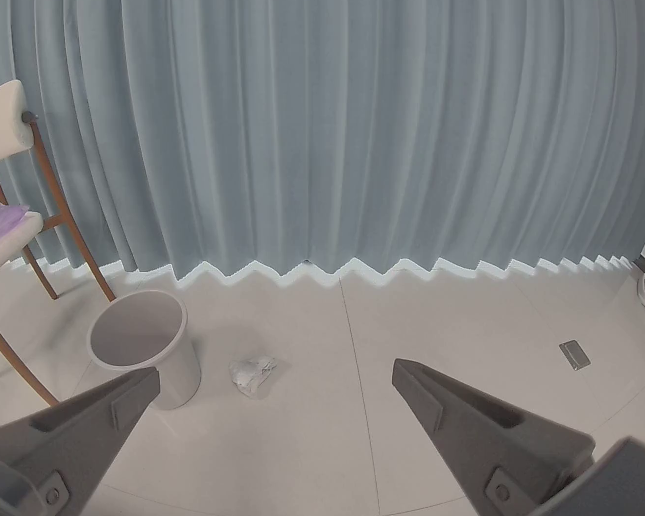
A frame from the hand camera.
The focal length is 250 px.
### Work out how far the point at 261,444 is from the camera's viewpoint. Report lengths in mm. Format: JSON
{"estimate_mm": 483}

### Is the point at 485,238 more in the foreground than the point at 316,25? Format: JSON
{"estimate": false}

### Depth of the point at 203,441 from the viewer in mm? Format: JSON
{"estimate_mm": 463}

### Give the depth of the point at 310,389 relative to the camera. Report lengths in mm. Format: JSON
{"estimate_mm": 614}

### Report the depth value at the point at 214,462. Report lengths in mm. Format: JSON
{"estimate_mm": 430}

